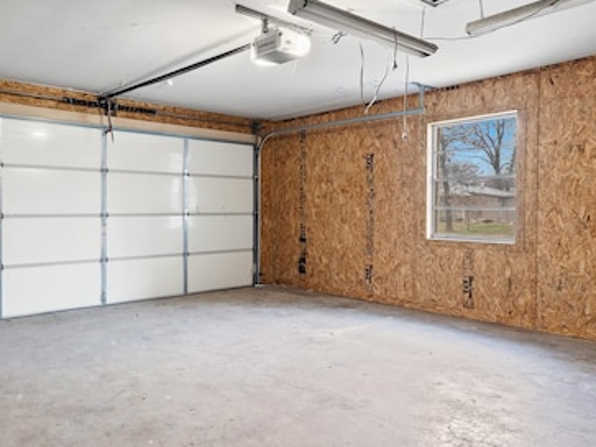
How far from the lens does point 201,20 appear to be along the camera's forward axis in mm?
3441

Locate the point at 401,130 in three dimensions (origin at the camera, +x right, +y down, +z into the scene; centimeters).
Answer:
(125, -118, 625)

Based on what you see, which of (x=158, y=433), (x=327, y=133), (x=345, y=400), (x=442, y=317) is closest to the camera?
(x=158, y=433)

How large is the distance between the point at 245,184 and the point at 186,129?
1.38 m

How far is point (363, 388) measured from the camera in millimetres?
3406

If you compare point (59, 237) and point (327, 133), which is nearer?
point (59, 237)

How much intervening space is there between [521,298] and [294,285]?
3195 millimetres

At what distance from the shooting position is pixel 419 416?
9.88ft

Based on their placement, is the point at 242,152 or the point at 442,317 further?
the point at 242,152

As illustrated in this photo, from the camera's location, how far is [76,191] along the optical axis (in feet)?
17.8

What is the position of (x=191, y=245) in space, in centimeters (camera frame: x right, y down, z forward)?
(-161, 33, 678)

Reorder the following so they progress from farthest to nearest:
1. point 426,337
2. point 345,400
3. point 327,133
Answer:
point 327,133
point 426,337
point 345,400

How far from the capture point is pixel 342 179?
6.84 m

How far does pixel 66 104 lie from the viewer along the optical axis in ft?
17.5

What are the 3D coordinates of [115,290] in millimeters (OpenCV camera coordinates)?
(-2421, 881, 5875)

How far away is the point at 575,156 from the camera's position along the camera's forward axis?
198 inches

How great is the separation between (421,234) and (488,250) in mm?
771

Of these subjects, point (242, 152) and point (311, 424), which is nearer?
point (311, 424)

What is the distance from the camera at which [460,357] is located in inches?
167

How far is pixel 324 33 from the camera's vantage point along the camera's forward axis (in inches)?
153

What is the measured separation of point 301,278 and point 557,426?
4.68 m

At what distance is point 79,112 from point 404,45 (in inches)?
158

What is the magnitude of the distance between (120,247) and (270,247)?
8.74 ft
